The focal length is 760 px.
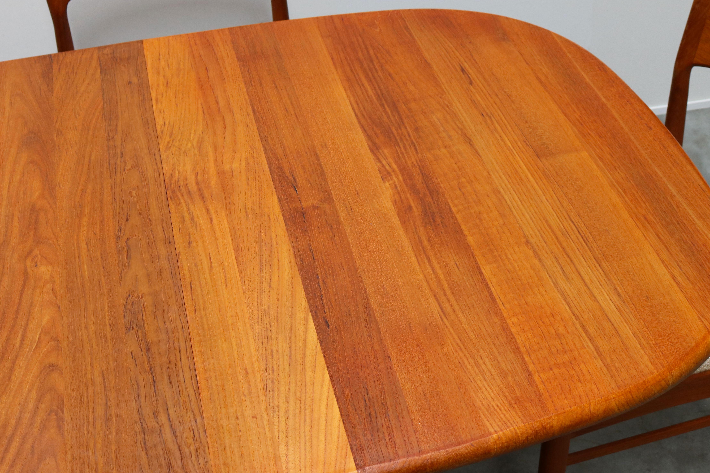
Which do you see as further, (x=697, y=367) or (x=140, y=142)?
(x=140, y=142)

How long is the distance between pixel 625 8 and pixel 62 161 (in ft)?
5.79

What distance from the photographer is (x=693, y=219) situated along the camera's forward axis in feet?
3.12

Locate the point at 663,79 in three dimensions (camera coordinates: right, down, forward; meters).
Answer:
(0.98, -0.50, 2.41)

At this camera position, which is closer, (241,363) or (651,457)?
(241,363)

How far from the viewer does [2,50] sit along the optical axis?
193 cm

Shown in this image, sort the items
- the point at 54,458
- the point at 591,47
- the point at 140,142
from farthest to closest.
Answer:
1. the point at 591,47
2. the point at 140,142
3. the point at 54,458

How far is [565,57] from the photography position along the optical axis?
1221mm

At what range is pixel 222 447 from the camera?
747mm

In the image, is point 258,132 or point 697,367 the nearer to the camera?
point 697,367

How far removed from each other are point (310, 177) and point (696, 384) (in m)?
0.70

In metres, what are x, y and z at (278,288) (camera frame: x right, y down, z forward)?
(-0.09, 0.06, 0.88)

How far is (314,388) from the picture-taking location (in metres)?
0.79

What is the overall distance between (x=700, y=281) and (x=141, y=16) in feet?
5.16

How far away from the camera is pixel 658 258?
0.90 metres

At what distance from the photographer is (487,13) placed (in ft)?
5.18

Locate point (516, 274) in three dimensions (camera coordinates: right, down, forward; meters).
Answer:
(0.19, 0.04, 0.89)

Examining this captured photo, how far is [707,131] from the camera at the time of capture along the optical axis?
94.7 inches

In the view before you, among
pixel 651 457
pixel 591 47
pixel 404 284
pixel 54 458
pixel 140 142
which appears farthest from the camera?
pixel 591 47

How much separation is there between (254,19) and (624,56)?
3.74 feet

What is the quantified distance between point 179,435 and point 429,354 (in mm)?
269

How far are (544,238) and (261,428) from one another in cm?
41

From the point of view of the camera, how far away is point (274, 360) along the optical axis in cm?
81
